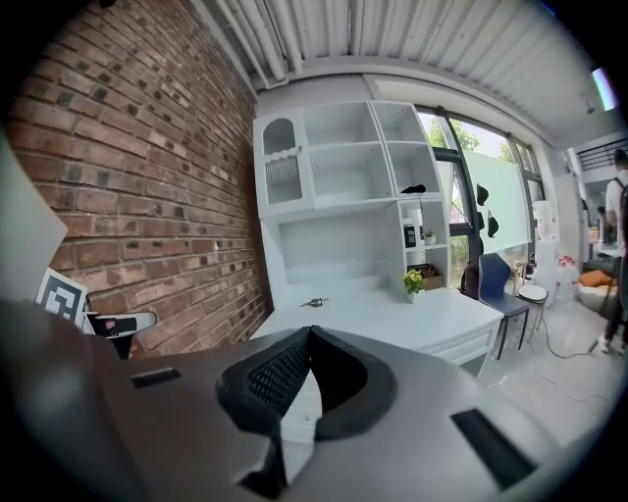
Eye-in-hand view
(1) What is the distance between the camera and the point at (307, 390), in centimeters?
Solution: 37.4 cm
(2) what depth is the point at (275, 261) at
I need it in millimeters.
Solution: 844 mm
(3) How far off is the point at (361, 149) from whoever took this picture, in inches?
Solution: 26.6 in
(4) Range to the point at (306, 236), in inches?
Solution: 40.7 in
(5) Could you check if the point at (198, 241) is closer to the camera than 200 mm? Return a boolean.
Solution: false
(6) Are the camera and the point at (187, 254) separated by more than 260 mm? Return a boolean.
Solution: true
